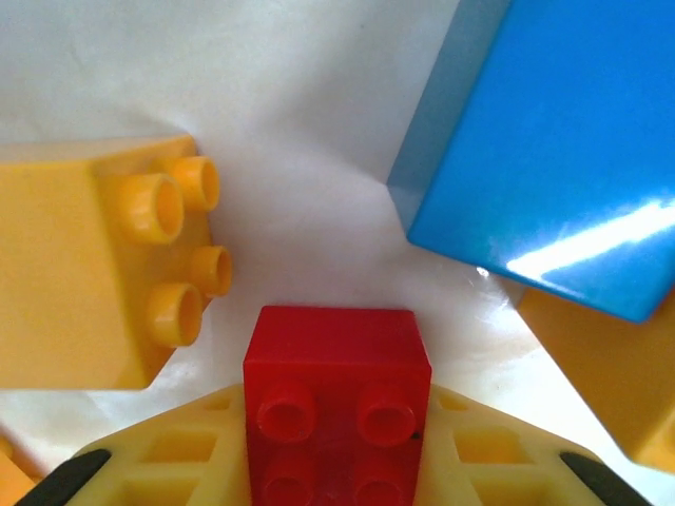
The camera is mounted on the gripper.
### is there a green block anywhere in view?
no, there's no green block in view.

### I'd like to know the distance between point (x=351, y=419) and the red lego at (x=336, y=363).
~0.011 meters

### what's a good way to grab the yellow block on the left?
pinch it by its flat sides

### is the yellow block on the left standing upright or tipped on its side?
it's tipped on its side, with its studs pointing to the right.

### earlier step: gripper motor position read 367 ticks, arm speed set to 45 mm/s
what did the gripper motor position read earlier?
367 ticks

